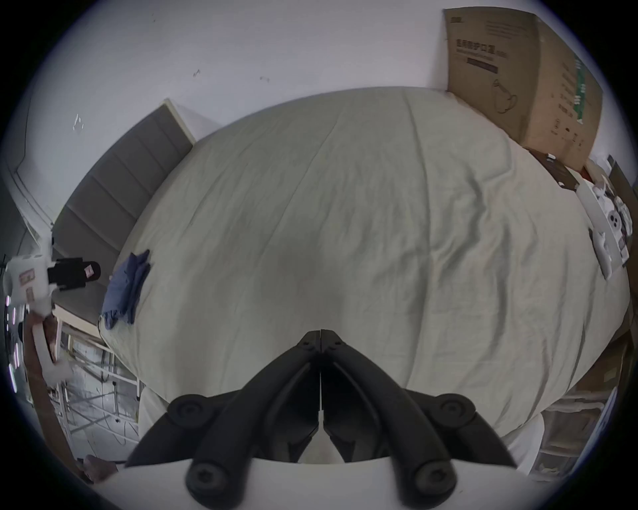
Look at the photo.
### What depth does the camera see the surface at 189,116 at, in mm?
747 mm

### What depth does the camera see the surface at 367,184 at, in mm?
289 mm

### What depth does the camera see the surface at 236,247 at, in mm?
291 mm

